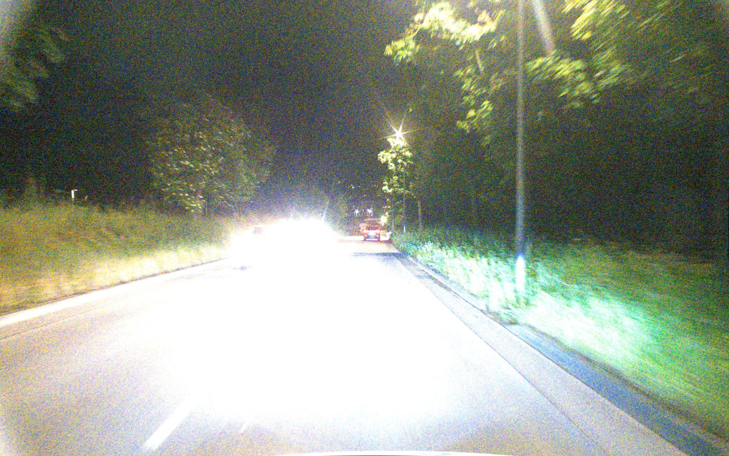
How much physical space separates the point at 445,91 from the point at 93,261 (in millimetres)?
11658

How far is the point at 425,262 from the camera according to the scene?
21.9m

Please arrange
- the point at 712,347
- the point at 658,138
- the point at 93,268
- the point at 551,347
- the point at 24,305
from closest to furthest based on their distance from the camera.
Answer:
the point at 712,347 → the point at 551,347 → the point at 24,305 → the point at 93,268 → the point at 658,138

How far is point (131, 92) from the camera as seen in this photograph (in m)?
57.3

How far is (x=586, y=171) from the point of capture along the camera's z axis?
2593 cm

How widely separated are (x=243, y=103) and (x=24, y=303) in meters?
24.9

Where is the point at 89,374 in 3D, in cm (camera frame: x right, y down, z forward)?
(-285, 145, 622)

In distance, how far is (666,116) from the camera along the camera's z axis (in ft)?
29.8

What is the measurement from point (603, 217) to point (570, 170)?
3.18m

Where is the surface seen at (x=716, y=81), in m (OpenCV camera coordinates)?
(4.64, -1.83, 8.22)

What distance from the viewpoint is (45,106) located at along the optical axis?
38852 mm

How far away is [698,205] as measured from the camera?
19425 millimetres

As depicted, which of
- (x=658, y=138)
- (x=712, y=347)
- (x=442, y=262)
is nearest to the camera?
(x=712, y=347)

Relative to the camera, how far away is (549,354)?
7.38 m

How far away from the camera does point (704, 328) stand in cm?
648

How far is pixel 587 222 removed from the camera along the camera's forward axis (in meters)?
28.2

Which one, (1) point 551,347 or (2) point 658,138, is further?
(2) point 658,138

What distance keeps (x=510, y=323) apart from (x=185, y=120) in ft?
66.7

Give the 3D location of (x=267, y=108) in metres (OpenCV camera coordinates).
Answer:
(-5.75, -6.17, 34.19)

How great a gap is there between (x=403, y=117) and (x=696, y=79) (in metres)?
25.9

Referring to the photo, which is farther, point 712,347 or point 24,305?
point 24,305

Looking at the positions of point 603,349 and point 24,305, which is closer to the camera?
point 603,349

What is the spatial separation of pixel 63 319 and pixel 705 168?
1768cm
